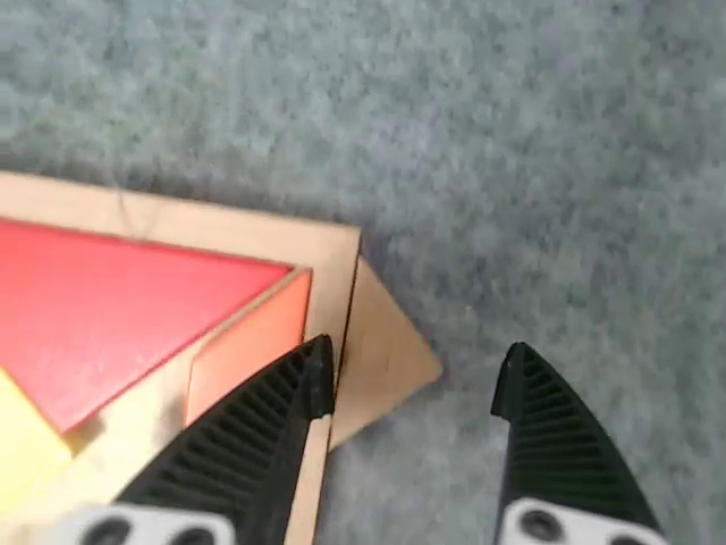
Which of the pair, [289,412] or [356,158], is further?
[356,158]

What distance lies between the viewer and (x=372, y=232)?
0.13 metres

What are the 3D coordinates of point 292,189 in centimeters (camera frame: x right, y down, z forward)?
(-2.0, -2.1, 12.8)

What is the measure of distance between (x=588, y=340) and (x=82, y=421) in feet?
0.42

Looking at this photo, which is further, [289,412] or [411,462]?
[411,462]

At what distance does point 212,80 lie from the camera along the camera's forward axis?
124 millimetres

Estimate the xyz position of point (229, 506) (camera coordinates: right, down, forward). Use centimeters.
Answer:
(-2.2, 3.6, 7.9)

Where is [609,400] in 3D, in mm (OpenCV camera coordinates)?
(62, 33, 135)

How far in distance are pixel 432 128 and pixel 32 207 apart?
0.312ft

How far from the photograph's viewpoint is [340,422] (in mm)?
128

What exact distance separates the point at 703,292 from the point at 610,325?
0.083ft

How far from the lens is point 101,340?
0.12m

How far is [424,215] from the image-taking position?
12.9 centimetres

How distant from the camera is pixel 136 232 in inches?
4.66

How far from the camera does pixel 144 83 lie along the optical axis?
12.4cm

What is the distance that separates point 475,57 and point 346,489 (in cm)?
11.6

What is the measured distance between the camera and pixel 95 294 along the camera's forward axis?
119mm

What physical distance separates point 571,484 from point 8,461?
0.425 feet

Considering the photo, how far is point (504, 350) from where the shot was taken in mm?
133

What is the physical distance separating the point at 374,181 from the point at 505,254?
0.04 metres
